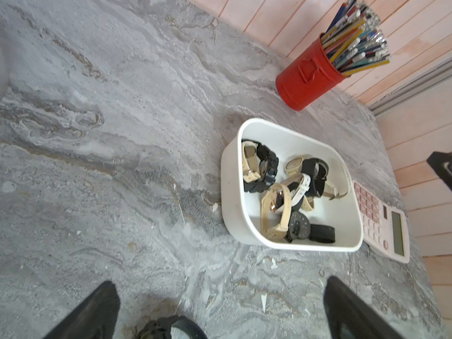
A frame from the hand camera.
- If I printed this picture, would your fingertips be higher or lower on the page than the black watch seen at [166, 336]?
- Higher
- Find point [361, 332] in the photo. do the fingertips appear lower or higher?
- Higher
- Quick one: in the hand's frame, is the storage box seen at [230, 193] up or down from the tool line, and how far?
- Down by 3.0 inches
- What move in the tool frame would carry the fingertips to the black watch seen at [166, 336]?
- Left by 1.8 inches, down by 4.7 inches and forward by 1.8 inches
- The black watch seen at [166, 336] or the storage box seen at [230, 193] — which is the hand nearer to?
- The black watch
